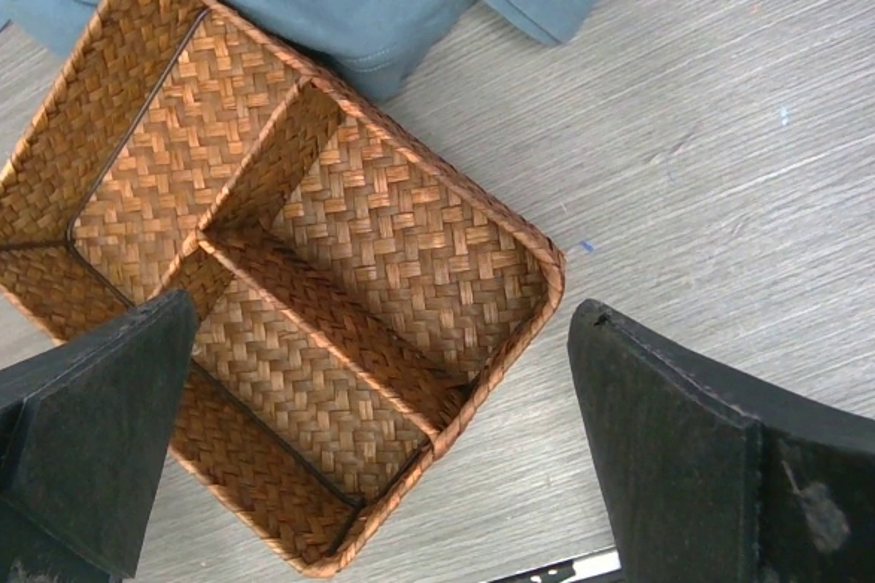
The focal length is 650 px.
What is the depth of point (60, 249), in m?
0.403
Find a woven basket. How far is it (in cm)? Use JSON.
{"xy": [206, 176], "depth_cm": 39.1}
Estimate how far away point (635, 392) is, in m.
0.109
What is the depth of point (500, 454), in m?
0.356
